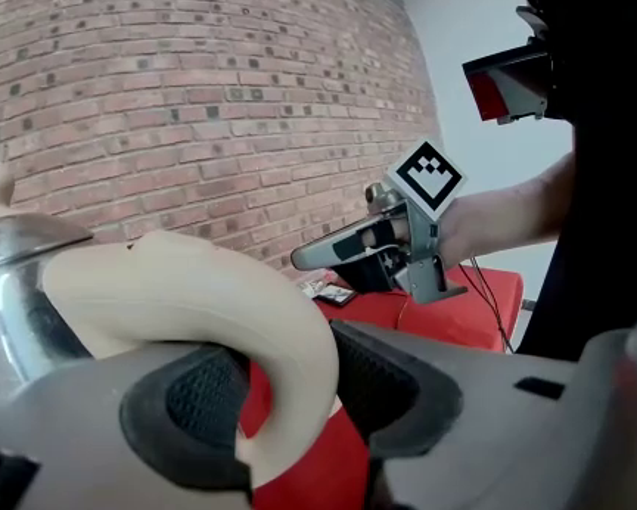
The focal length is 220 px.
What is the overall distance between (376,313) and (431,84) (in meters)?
1.673

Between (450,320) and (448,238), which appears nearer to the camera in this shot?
(448,238)

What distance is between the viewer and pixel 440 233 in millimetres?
207

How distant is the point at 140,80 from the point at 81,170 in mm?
293

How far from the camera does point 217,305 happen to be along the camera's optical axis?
59 millimetres

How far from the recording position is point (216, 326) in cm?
6.1

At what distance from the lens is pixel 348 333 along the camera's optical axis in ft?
0.292

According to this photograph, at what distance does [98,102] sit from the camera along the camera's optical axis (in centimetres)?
31.0

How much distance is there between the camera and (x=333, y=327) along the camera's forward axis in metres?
0.095

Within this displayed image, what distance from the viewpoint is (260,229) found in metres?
0.686

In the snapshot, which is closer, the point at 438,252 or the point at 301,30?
the point at 438,252

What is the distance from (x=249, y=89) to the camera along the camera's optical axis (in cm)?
56.1

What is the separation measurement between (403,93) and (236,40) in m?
1.006

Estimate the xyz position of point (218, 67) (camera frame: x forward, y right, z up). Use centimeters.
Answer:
(48.3, -29.1, 56.9)

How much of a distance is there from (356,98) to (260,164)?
0.593 meters

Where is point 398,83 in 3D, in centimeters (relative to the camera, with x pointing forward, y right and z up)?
(104.3, 50.6, 97.1)

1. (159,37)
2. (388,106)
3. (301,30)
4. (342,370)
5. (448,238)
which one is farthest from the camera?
(388,106)

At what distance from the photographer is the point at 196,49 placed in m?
0.424

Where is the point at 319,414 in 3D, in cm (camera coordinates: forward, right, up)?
(8.6, 0.2, -6.7)

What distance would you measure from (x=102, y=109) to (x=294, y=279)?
2.611 feet

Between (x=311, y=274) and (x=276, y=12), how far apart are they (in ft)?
3.439

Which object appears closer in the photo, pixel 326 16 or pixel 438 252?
pixel 438 252

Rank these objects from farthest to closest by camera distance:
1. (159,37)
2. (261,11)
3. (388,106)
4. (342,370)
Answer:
(388,106) > (261,11) > (159,37) > (342,370)
